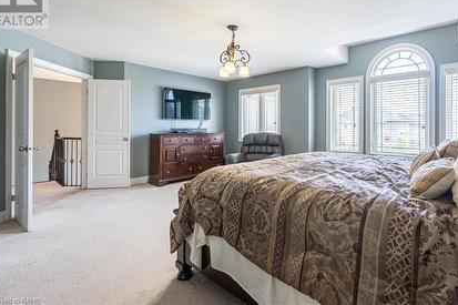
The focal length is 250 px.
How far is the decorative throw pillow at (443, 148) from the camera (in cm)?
204.3
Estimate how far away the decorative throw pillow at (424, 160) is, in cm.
195.2
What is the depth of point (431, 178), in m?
1.314
